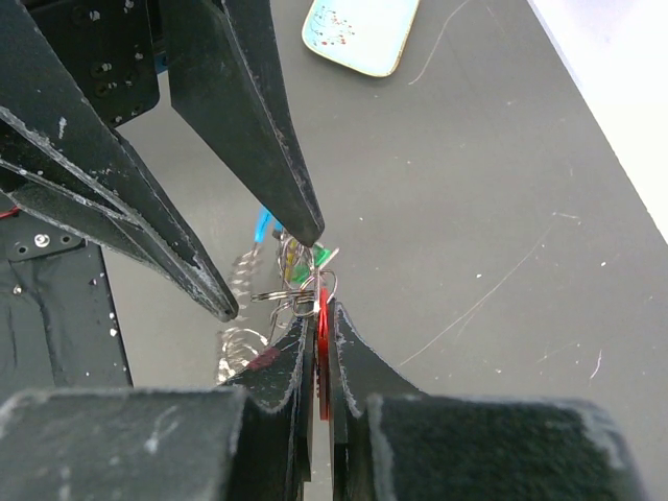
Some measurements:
Find the distance between pixel (356,47) and pixel (380,293). Use centimetres. A rough figure will do. 34
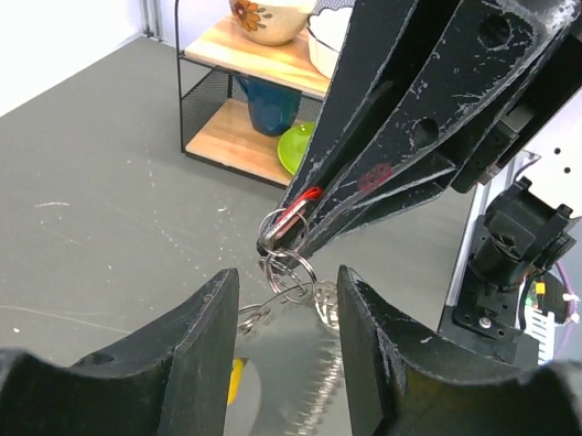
Find the distance between pixel (83,53) and pixel (20,371). Use centimetres. A rough figure will do. 90
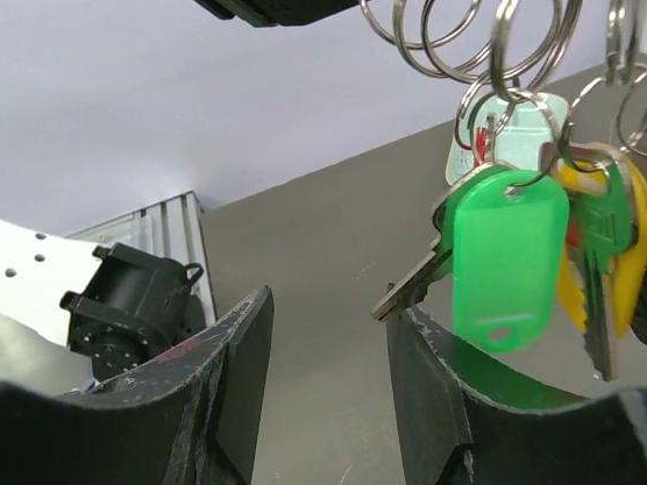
Find the distance between pixel (108,191) and pixel (19,220). Use centimetres. A rough figure will do. 12
